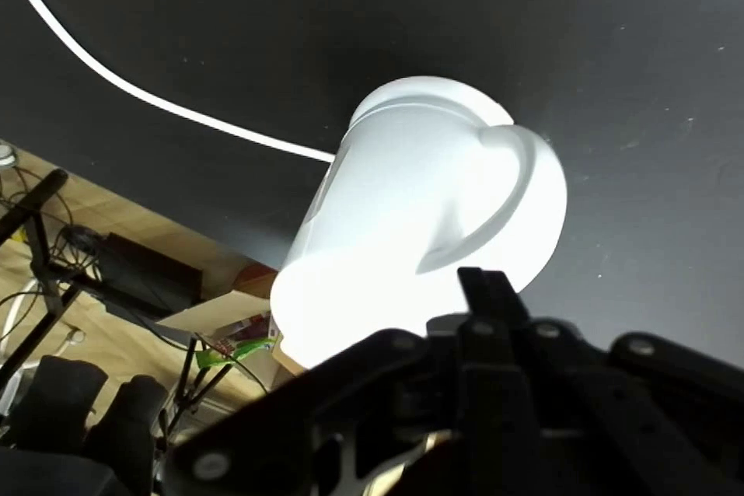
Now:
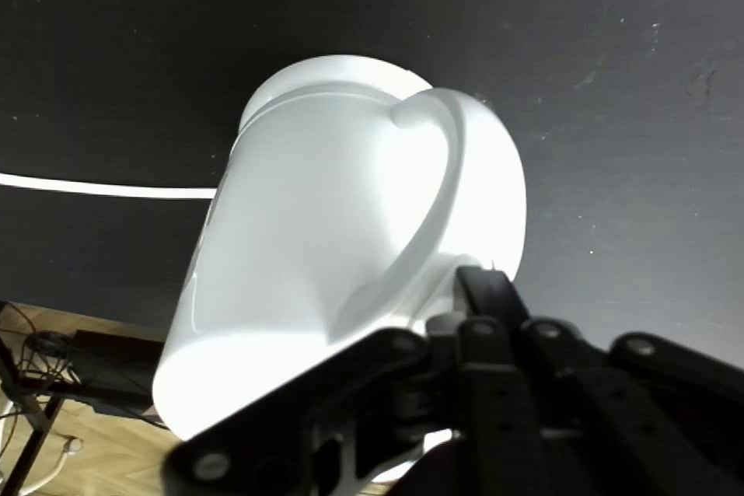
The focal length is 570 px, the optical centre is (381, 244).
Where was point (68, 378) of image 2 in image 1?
[91, 274]
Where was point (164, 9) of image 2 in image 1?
[330, 14]
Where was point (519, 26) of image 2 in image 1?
[590, 93]
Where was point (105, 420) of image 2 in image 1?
[111, 321]
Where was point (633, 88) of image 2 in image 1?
[663, 159]
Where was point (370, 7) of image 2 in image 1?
[483, 52]
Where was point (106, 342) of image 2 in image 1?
[134, 250]
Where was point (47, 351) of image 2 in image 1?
[79, 244]
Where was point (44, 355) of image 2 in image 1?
[75, 248]
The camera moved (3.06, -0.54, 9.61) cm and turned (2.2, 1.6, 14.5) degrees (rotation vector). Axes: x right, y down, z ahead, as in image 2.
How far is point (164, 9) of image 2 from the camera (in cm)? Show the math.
Same point in image 1: (330, 14)
Lens distortion: small
With the camera's turn undone = (330, 14) rotated by (-2.2, -1.6, -14.5) degrees = (262, 60)
Parallax in x = 262 - 164 = 98 px
Pixels from centre = 262 - 381 = -119 px
Depth = (focal length · move right - pixels from centre · move ahead) / parallax = (570 · 3.06 - (-119) · 9.61) / 98 = (1744.2 - (-1143.59)) / 98 = 2887.79 / 98 = 29.5 cm
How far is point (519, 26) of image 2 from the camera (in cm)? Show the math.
Same point in image 1: (590, 93)
Lens distortion: small
With the camera's turn undone = (590, 93) rotated by (-2.2, -1.6, -14.5) degrees = (529, 73)
Parallax in y = 73 - 26 = 47 px
Pixels from centre = 73 - 244 = -171 px
Depth = (focal length · move down - pixels from centre · move ahead) / parallax = (570 · (-0.54) - (-171) · 9.61) / 47 = (-307.8 - (-1643.31)) / 47 = 1335.51 / 47 = 28.4 cm
